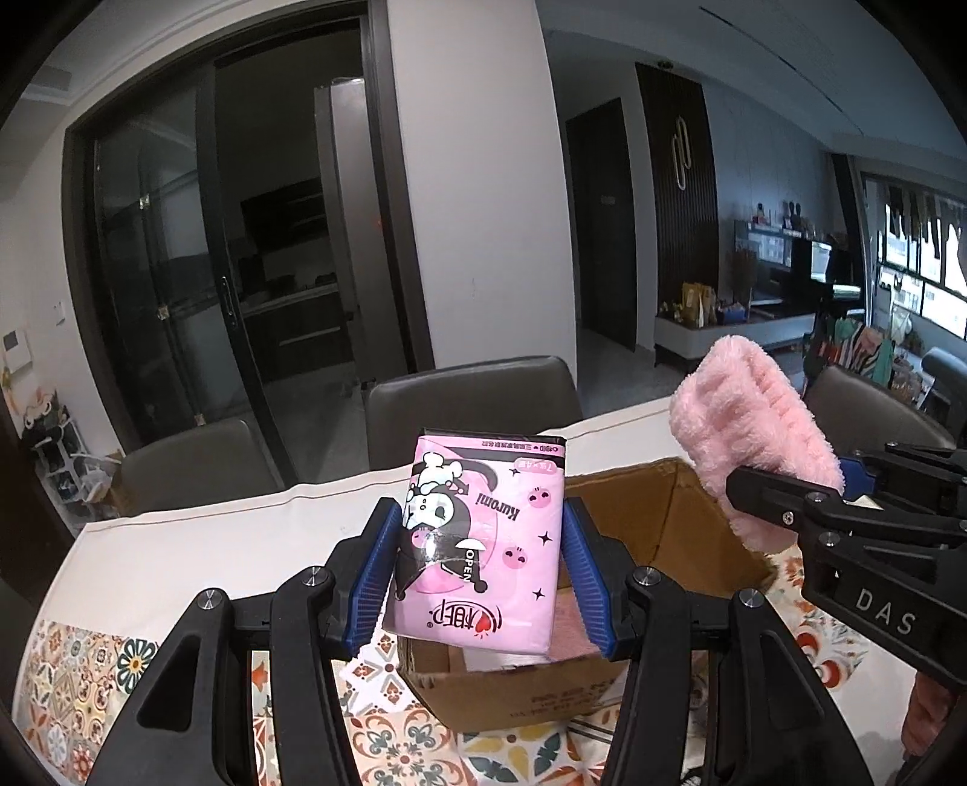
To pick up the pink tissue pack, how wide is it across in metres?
0.046 metres
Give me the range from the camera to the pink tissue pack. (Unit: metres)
0.096 metres
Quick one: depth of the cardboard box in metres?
0.293 metres
